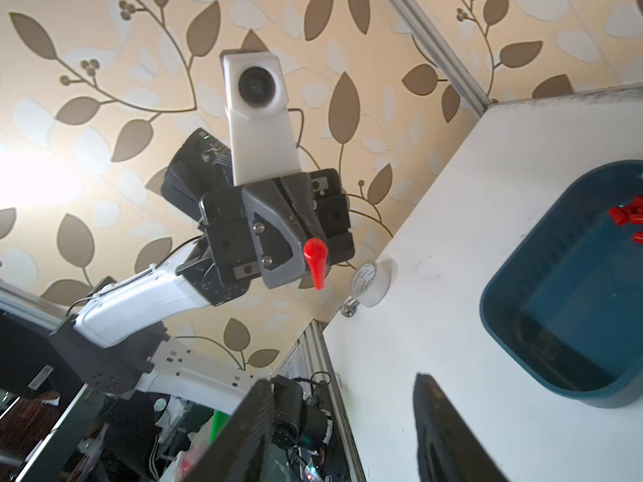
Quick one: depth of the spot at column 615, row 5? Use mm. 371
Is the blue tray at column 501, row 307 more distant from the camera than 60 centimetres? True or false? False.
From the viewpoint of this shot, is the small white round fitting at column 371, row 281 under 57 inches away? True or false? True.
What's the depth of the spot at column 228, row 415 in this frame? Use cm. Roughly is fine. 80
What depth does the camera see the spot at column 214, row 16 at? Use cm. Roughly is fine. 61
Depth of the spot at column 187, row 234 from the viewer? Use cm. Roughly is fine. 74
